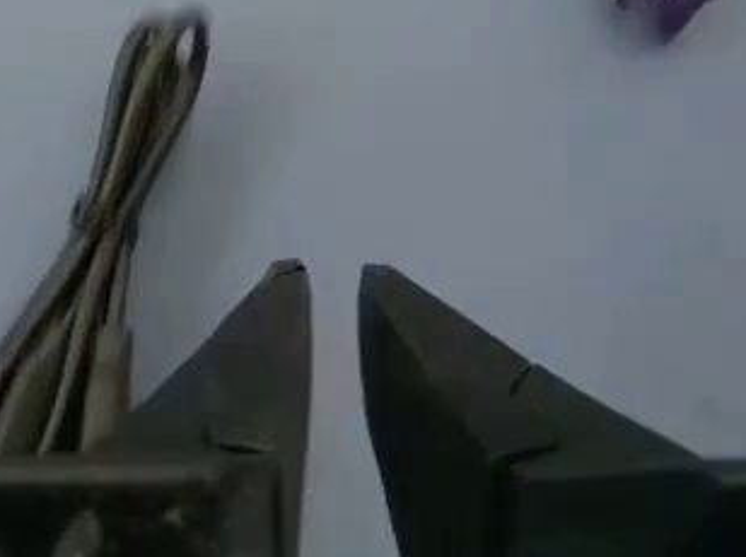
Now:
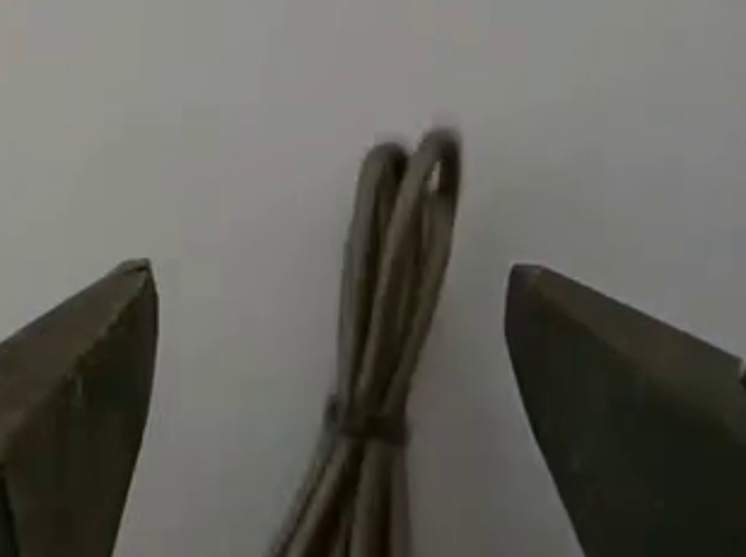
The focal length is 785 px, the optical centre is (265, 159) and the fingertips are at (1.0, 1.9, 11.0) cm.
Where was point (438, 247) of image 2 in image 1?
[177, 100]
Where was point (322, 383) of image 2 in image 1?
[72, 188]
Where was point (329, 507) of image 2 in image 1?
[64, 286]
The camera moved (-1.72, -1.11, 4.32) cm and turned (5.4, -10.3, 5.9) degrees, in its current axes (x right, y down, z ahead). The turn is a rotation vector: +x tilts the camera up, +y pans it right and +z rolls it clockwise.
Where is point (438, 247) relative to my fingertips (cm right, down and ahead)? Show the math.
In image 1: (177, 100)
Lens distortion: small
With the camera's turn undone = (177, 100) rotated by (-5.4, 10.3, -5.9) degrees = (317, 176)
Shift in x = 317 - 438 = -121 px
Pixels from centre = 317 - 265 = 52 px
Depth = (focal length * move right - pixels from centre * move ahead) / shift = (785 * (-1.72) - 52 * 4.32) / (-121) = (-1350.2 - 224.64) / (-121) = -1574.84 / (-121) = 13.0 cm
Right of the camera = (x - centre x) * depth / focal length = (438 - 265) * 13.0 / 785 = 2.9 cm
Down from the camera = (y - centre y) * depth / focal length = (247 - 159) * 13.0 / 785 = 1.5 cm
From the fingertips = (right, down, depth) - fingertips = (2.9, 1.5, 13.0) - (1.0, 1.9, 11.0) = (1.9, -0.4, 2.0) cm
If I closed now, would that point be between the fingertips? no
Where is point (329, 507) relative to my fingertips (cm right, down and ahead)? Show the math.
In image 1: (64, 286)
Lens distortion: small
With the camera's turn undone = (64, 286) rotated by (-5.4, 10.3, -5.9) degrees = (224, 372)
Shift in y = 372 - 507 = -135 px
Pixels from centre = 372 - 159 = 213 px
Depth = (focal length * move down - pixels from centre * move ahead) / shift = (785 * (-1.11) - 213 * 4.32) / (-135) = (-871.35 - 920.16) / (-135) = -1791.51 / (-135) = 13.3 cm
Right of the camera = (x - centre x) * depth / focal length = (329 - 265) * 13.3 / 785 = 1.1 cm
Down from the camera = (y - centre y) * depth / focal length = (507 - 159) * 13.3 / 785 = 5.9 cm
From the fingertips = (right, down, depth) - fingertips = (1.1, 5.9, 13.3) - (1.0, 1.9, 11.0) = (0.1, 4.0, 2.3) cm
If I closed now, would that point be between the fingertips? no
